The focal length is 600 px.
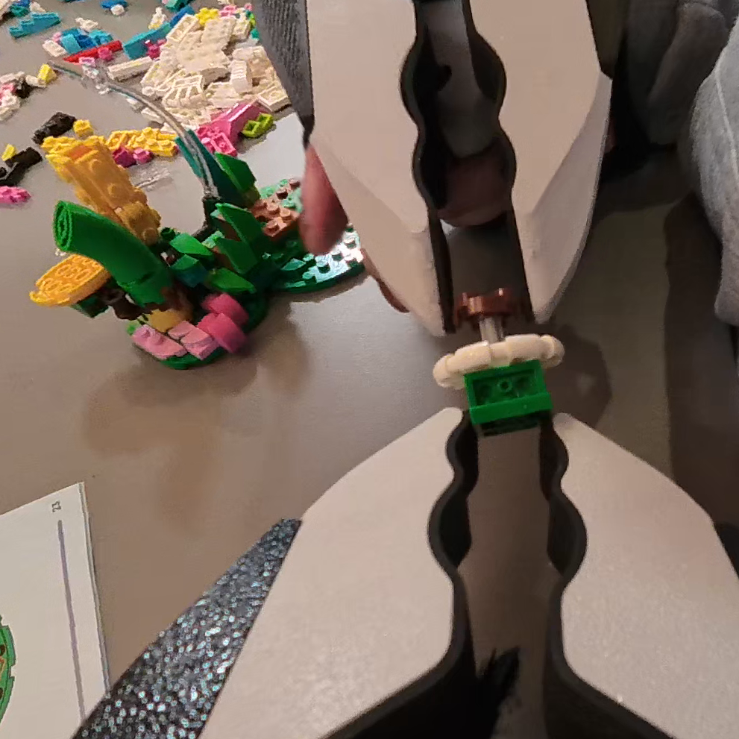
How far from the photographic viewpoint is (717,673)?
5.9 centimetres

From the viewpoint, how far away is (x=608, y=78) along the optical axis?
137 mm

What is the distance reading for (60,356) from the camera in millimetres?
270

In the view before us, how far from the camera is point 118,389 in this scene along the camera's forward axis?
0.819ft

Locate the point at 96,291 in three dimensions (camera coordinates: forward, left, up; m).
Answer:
(0.243, 0.089, 0.023)

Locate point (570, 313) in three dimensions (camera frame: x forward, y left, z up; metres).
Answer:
(0.214, -0.075, 0.019)

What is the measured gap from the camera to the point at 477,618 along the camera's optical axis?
0.15 metres

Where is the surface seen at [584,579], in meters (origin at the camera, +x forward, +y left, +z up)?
(0.075, -0.030, -0.029)

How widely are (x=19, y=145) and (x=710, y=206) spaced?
1.198 ft

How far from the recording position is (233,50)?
0.41m

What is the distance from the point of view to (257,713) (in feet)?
0.21

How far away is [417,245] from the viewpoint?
134mm

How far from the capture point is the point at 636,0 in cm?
22.0
